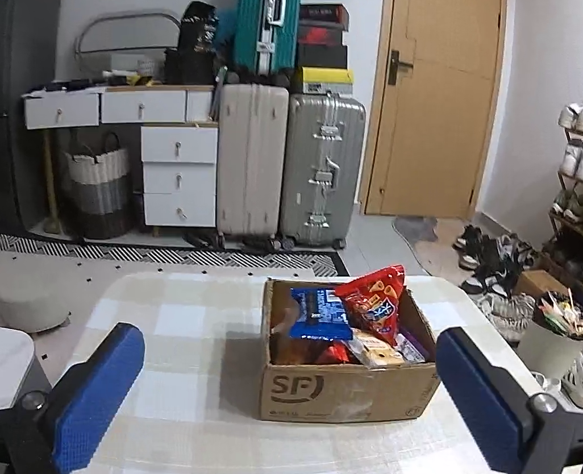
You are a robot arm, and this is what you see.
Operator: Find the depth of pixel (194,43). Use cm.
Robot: ~163.1 cm
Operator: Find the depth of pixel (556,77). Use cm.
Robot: ~193.6 cm
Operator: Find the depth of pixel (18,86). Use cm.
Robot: ~146.6 cm
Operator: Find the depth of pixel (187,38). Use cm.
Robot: ~162.2 cm
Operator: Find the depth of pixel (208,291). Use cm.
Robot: ~72.0 cm
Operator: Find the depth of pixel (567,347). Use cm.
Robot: ~99.3 cm
